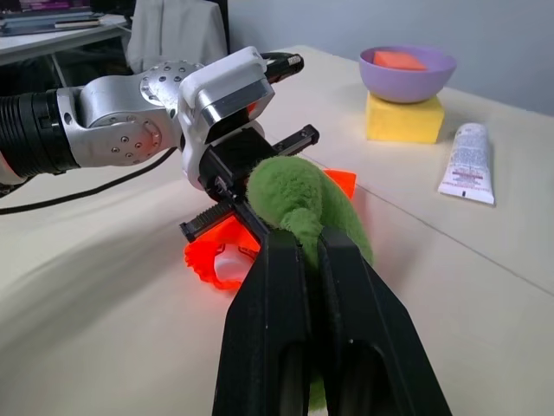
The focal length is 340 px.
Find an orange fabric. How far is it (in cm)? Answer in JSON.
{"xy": [393, 60], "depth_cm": 50.3}
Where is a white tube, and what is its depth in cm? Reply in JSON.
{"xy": [466, 179], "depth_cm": 40.3}
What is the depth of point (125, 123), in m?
0.232
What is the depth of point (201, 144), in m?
0.204
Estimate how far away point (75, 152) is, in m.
0.234
